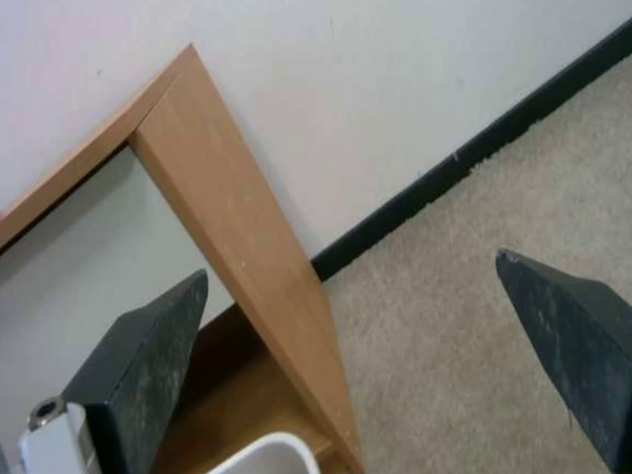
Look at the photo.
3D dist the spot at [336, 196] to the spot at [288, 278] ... 9.0 inches
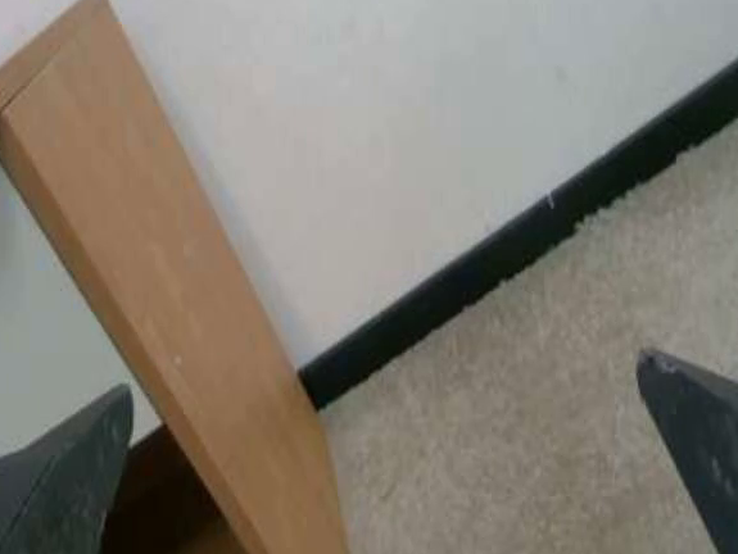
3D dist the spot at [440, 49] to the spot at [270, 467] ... 14.9 inches
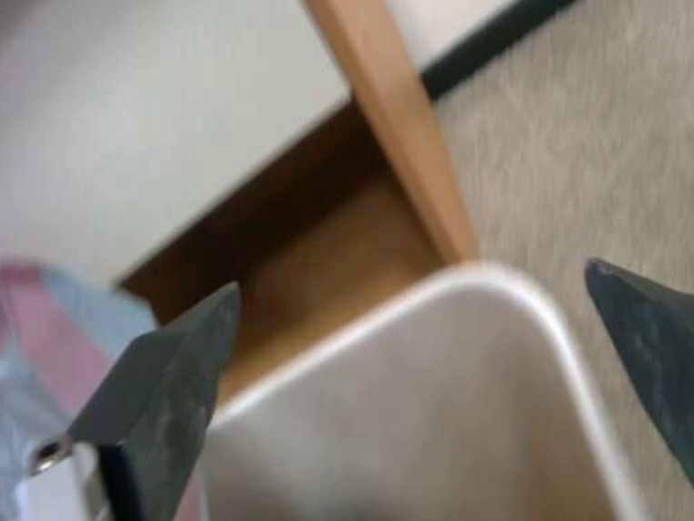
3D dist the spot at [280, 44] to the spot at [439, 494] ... 8.7 inches
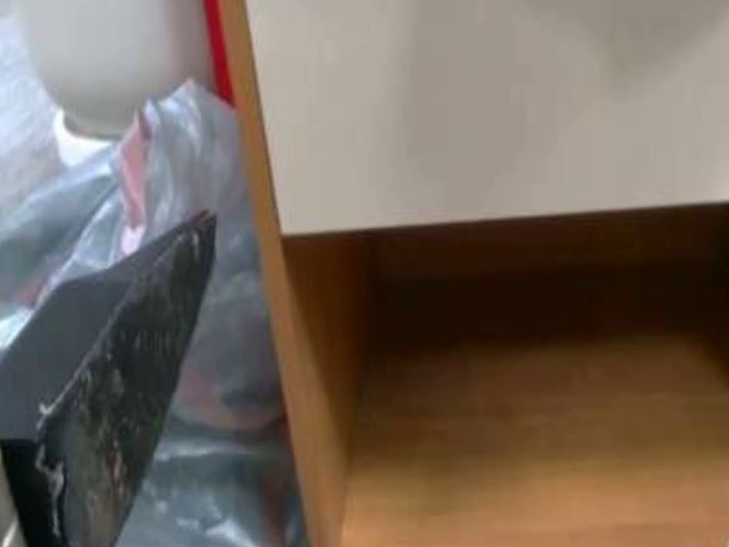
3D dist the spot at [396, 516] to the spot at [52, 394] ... 15.9 inches
